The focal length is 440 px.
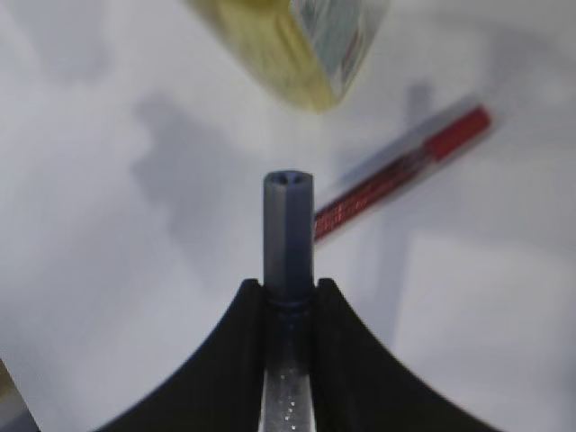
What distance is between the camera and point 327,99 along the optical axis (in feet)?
0.80

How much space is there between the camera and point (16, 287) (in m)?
0.32

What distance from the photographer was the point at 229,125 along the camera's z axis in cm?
27.9

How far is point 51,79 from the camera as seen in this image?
31.9 centimetres

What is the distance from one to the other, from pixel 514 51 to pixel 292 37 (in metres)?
0.14

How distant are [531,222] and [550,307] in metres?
0.04

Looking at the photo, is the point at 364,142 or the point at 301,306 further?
the point at 364,142

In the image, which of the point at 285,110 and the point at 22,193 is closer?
the point at 285,110

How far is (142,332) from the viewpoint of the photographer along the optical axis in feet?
0.94

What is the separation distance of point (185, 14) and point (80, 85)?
91 millimetres

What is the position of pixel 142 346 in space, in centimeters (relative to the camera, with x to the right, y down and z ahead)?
(-9.5, 9.5, 28.7)

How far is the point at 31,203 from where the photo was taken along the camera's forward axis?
0.32 m

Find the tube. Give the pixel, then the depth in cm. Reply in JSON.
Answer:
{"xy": [289, 225], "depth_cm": 10.1}

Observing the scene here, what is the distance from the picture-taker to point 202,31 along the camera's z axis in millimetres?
287

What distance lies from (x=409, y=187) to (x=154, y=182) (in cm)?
16.3

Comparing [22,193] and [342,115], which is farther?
[22,193]

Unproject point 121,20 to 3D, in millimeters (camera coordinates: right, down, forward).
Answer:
(-115, -122, 304)

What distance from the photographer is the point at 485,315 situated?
235 mm
